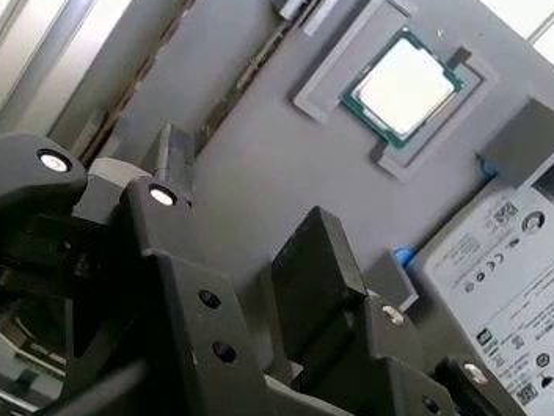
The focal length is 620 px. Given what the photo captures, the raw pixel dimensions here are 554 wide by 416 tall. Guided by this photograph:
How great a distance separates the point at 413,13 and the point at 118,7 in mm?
115

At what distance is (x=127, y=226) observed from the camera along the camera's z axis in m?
0.101

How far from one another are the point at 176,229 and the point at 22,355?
0.152 m

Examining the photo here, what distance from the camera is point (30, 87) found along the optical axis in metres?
0.252

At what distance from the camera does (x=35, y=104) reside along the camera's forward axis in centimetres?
25.6

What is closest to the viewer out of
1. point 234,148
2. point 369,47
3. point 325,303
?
point 325,303

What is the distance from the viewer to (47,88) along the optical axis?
25.3 centimetres

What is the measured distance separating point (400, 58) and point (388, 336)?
159 mm

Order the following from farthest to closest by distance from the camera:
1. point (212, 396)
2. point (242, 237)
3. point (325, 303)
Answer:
point (242, 237) → point (325, 303) → point (212, 396)

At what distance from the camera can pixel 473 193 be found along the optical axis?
296 millimetres

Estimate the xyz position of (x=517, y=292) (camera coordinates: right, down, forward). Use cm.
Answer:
(9.0, 3.2, 24.2)

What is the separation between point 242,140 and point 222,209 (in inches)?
1.36

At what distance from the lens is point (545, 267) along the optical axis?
23.8cm

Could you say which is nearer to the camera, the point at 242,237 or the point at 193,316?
the point at 193,316

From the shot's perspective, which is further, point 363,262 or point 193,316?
point 363,262

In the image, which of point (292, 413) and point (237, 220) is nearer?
point (292, 413)

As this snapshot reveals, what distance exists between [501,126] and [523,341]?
0.098 meters

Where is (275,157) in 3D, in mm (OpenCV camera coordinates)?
(-1, -22, 275)

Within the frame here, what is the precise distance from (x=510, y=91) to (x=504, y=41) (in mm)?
22

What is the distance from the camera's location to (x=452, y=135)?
28.1cm

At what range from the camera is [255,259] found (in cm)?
29.8

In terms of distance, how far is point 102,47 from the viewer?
0.247 meters

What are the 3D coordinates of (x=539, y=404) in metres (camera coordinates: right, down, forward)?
(0.086, 0.065, 0.212)
